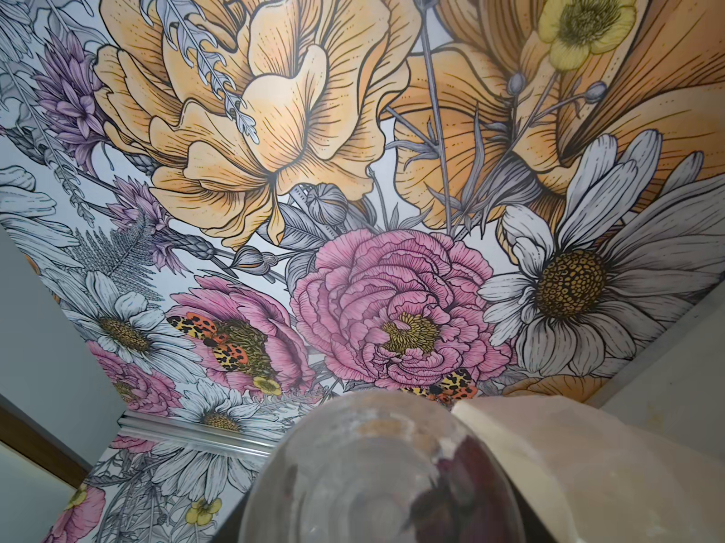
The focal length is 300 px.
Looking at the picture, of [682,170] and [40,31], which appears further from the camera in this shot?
[40,31]

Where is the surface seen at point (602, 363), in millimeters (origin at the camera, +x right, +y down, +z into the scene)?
(355, 126, 426)

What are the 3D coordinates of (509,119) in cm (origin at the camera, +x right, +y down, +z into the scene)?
(13.6, -13.1, 28.0)

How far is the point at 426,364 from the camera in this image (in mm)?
504

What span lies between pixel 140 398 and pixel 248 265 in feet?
1.89

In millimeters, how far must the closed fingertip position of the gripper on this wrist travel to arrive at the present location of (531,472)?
105

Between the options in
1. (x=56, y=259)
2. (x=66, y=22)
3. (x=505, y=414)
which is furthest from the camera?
(x=56, y=259)

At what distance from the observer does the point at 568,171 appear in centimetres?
29.4

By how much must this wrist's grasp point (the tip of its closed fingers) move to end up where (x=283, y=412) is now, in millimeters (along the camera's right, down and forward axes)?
(-181, 241, 588)

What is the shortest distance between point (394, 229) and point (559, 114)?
0.622 ft

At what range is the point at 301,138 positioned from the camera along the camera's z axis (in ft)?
1.07

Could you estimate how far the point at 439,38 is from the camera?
25.8cm

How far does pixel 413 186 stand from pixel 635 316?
1.078 feet

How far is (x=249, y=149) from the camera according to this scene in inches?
13.58

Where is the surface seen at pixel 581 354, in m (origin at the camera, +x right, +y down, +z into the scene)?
(0.322, 0.115, 0.426)

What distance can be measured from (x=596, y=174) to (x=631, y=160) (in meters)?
0.03

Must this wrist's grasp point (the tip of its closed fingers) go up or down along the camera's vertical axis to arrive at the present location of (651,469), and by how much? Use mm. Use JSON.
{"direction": "down", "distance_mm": 21}

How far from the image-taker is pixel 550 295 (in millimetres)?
379

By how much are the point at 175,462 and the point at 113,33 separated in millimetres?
816

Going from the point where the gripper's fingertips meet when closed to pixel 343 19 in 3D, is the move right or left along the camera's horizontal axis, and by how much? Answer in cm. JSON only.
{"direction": "left", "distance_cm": 2.1}

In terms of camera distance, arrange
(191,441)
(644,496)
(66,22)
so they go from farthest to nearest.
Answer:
1. (191,441)
2. (66,22)
3. (644,496)

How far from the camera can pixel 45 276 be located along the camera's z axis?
21.50 inches

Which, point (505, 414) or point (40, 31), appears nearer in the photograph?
point (505, 414)

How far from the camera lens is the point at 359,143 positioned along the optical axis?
0.32m

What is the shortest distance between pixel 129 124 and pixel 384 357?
441mm

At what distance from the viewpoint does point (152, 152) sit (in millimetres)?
370

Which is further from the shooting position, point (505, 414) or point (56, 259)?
point (56, 259)
